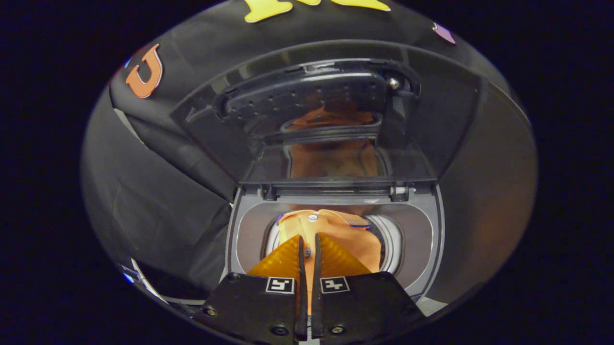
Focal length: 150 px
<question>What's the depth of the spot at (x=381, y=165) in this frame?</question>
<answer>19.6 centimeters</answer>
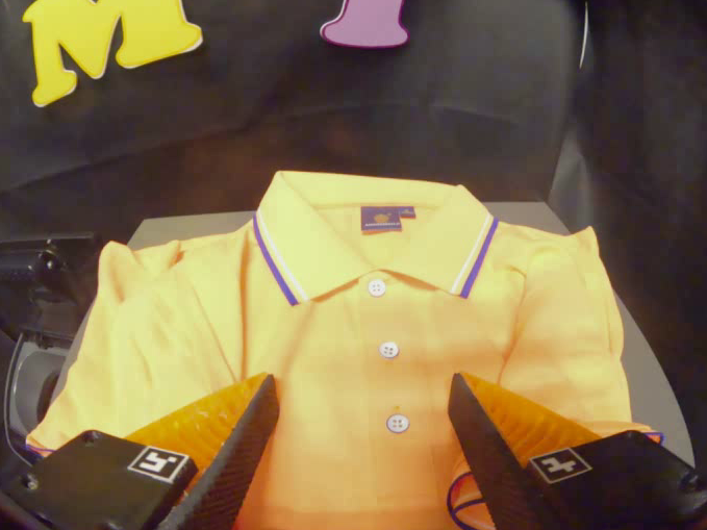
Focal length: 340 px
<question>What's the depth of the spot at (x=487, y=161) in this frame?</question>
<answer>54.2 centimeters</answer>
